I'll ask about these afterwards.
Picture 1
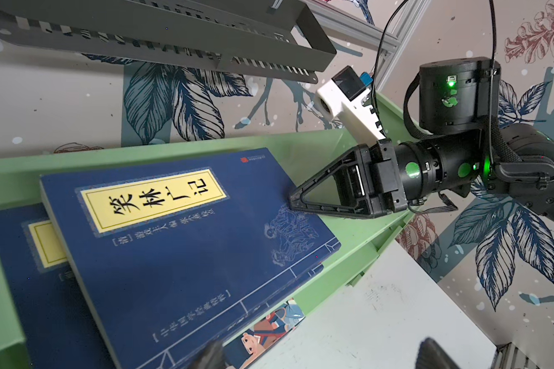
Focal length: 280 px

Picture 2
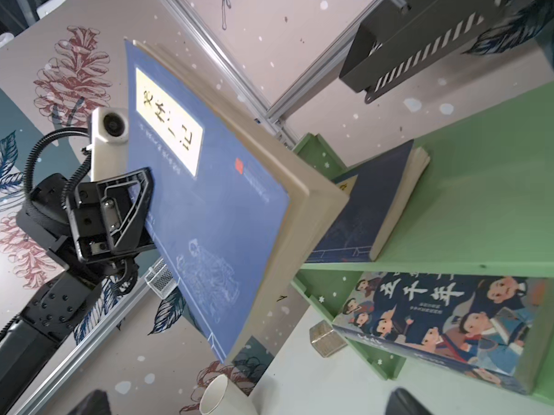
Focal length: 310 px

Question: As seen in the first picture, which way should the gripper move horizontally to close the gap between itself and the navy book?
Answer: left

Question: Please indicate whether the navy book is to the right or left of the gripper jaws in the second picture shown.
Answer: right

